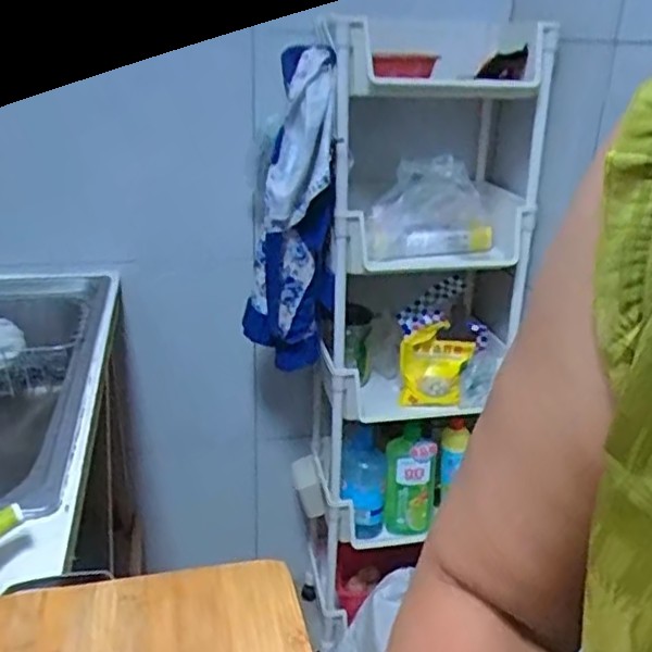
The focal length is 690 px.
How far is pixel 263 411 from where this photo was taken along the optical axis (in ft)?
4.686

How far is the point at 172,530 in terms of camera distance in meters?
1.809

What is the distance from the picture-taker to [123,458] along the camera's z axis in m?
1.571

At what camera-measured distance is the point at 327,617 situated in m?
1.394

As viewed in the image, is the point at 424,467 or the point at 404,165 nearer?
the point at 404,165

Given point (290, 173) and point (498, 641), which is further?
point (290, 173)

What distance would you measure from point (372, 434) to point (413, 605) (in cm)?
94.9

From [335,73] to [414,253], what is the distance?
1.129 feet

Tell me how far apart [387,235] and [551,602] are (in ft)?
2.907

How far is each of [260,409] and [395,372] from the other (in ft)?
0.960

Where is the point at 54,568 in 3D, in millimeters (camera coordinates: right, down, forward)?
(-237, 212, 604)

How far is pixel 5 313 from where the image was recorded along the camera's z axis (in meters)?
1.172

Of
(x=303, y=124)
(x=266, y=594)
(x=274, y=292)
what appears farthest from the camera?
(x=274, y=292)

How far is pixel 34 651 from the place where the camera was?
18.58 inches

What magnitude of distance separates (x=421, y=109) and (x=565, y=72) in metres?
0.244

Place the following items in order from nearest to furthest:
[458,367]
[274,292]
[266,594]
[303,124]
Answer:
[266,594]
[303,124]
[274,292]
[458,367]

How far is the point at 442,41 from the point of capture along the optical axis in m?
1.108

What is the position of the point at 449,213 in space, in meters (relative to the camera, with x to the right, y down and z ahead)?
(0.214, -0.195, 1.196)

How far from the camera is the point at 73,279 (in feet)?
3.936

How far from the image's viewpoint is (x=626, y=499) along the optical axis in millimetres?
238

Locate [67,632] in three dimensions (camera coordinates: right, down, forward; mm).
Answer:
(-182, 217, 487)

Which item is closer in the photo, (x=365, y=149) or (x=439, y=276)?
(x=365, y=149)

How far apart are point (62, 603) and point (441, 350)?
2.786ft
